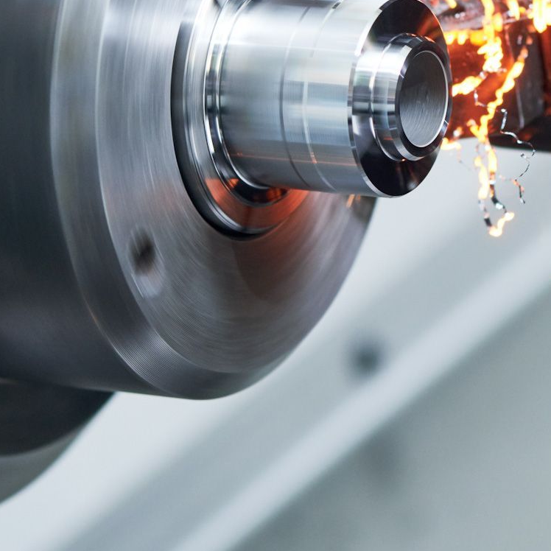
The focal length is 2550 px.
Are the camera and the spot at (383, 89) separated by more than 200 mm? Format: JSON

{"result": true}

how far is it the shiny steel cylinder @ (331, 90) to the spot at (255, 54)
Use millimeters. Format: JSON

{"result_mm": 20}

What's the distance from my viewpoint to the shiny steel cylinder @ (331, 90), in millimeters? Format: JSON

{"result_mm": 574}

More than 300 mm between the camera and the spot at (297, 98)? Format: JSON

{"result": true}

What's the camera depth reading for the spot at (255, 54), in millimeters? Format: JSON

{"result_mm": 580}

